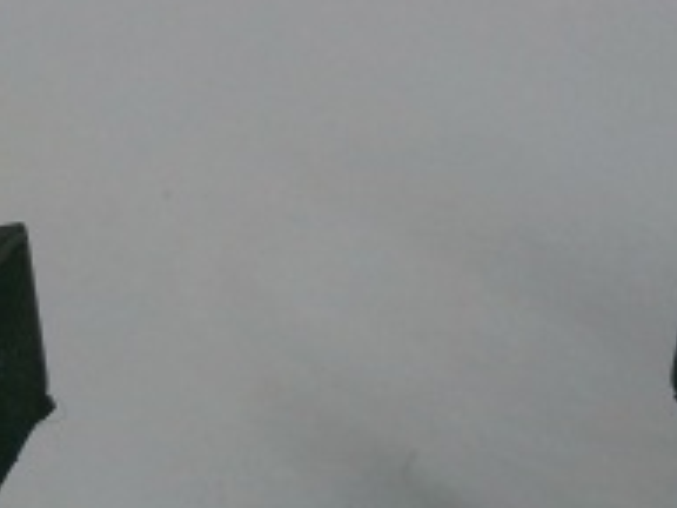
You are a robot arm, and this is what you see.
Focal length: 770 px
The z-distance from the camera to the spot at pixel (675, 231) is 189 mm.
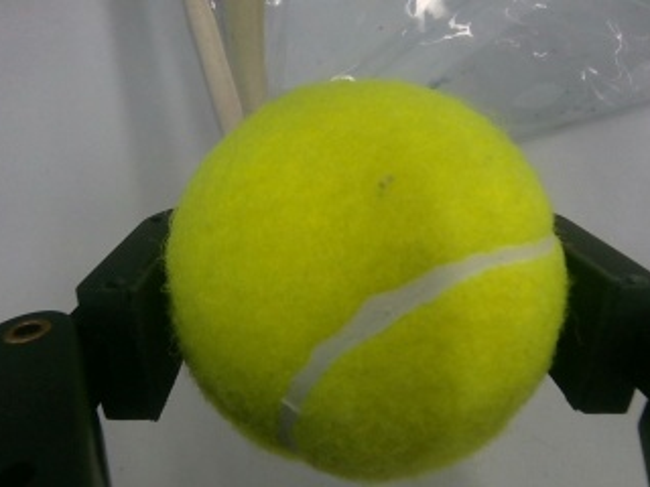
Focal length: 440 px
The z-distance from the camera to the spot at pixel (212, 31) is 190 mm.
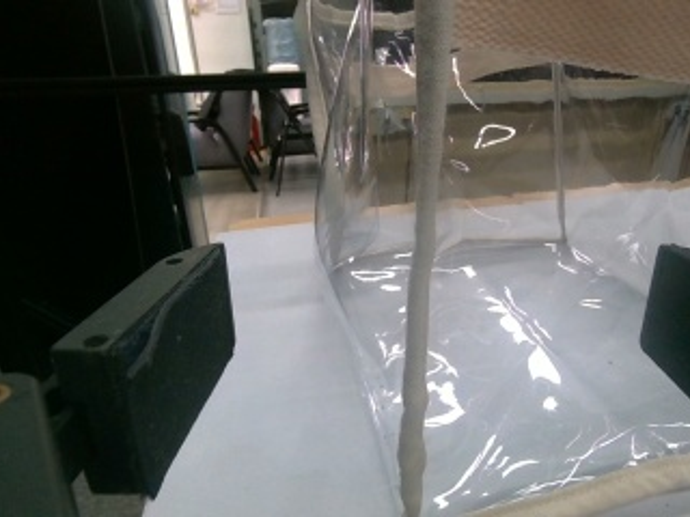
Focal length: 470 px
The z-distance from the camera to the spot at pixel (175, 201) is 1011 mm.
